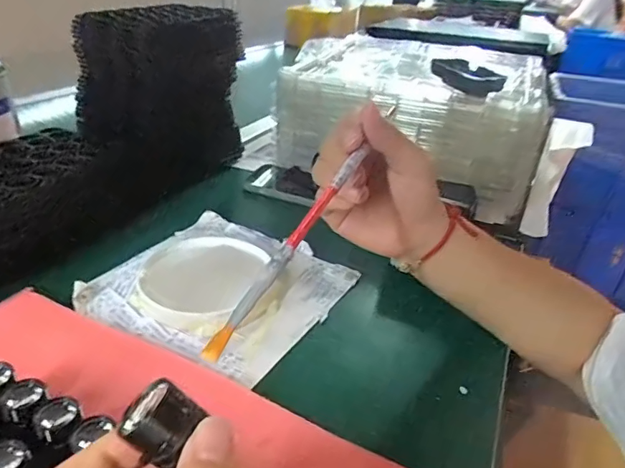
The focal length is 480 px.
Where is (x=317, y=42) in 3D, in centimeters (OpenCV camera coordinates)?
(1.5, -61.1, 151.8)

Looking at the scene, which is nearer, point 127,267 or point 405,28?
point 127,267

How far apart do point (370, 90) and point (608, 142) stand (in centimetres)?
86.7

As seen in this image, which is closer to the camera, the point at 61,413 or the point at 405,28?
the point at 61,413

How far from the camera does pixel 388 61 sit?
794 mm

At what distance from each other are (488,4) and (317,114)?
1.75 meters

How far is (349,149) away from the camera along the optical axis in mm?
275

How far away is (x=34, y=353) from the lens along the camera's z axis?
34.1 centimetres

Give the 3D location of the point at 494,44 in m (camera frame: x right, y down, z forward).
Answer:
(0.520, -0.541, 1.360)

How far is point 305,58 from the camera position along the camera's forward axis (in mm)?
1541

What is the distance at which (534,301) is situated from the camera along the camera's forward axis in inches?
15.17

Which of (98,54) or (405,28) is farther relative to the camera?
(405,28)

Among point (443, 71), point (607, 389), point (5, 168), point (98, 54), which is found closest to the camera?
point (607, 389)

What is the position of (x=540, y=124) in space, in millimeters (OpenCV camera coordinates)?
(260, -124, 542)

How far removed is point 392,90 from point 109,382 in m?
0.44

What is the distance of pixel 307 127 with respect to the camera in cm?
63.9

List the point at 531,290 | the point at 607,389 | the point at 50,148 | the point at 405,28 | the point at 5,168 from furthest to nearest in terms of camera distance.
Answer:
the point at 405,28
the point at 50,148
the point at 5,168
the point at 531,290
the point at 607,389

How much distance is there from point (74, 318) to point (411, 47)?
668 millimetres

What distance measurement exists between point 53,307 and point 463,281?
324 millimetres

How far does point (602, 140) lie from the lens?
3.780ft

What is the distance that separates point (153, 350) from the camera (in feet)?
1.14

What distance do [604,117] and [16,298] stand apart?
126.2cm

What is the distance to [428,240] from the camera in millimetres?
340
